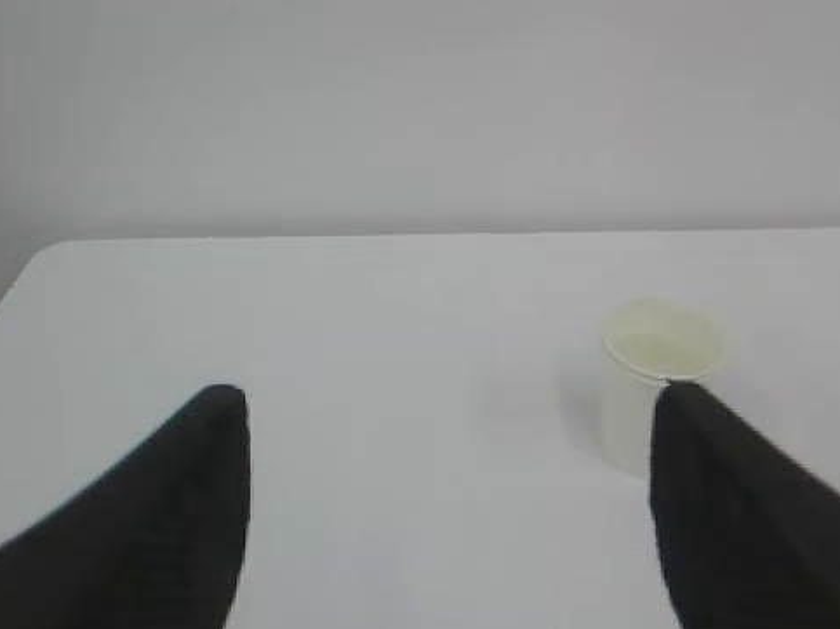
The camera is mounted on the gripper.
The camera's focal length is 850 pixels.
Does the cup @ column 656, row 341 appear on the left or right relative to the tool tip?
right
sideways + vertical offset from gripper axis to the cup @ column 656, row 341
right: 5.0 in and down: 7.0 in
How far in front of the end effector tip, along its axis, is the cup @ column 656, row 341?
13.9 in
